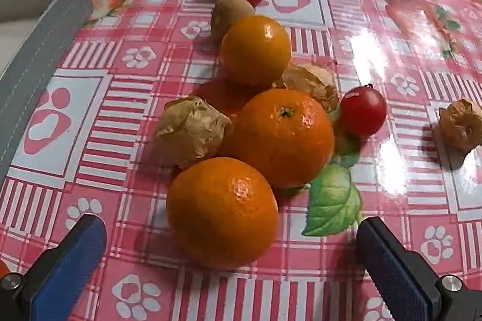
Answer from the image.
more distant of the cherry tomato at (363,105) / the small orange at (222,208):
The cherry tomato.
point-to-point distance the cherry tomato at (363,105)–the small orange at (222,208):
3 inches.
